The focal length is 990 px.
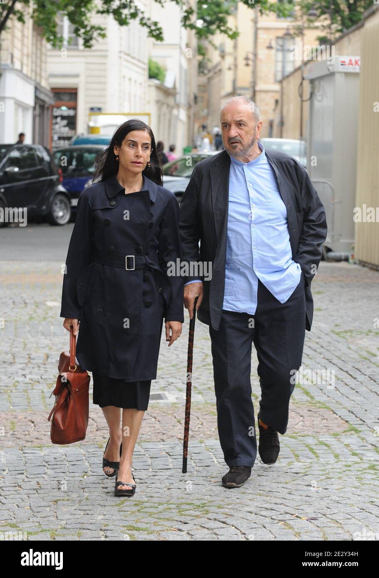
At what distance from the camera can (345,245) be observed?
16.1m

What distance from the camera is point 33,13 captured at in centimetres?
2678

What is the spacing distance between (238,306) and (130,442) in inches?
34.2

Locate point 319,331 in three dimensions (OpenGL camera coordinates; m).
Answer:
(1.28, -0.42, -9.76)

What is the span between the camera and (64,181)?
82.9 feet

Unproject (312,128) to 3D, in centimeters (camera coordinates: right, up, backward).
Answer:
(210, 275, -1698)

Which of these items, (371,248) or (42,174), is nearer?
(371,248)

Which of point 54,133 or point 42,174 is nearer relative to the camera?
point 42,174

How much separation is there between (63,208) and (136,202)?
1964 centimetres

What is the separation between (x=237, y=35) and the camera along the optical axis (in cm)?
2594

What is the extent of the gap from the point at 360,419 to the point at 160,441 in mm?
1375

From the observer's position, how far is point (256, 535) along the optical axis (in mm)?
4234

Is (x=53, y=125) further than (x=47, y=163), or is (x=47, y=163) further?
(x=53, y=125)

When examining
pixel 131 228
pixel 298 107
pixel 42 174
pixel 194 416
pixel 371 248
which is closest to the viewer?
pixel 131 228

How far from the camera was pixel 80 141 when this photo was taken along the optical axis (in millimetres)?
29891

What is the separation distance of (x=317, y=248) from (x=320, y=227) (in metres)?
0.11

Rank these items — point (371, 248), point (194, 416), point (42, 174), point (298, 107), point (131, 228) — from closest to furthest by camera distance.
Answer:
point (131, 228), point (194, 416), point (371, 248), point (42, 174), point (298, 107)

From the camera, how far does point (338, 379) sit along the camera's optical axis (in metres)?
7.64

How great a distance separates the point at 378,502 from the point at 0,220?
708 inches

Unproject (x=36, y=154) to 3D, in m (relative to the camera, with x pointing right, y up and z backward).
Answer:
(-3.54, 3.13, -23.02)

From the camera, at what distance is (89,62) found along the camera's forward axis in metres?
48.7

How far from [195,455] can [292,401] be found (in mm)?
1507

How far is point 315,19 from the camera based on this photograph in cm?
3853
